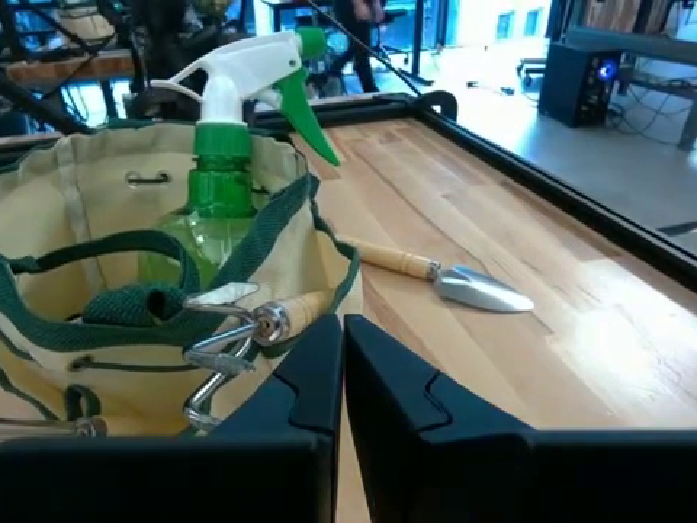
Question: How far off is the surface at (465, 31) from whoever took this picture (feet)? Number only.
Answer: 14.4

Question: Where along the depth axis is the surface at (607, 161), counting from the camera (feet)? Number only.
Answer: 9.4

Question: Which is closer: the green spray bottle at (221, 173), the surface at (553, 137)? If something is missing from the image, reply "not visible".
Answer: green spray bottle at (221, 173)

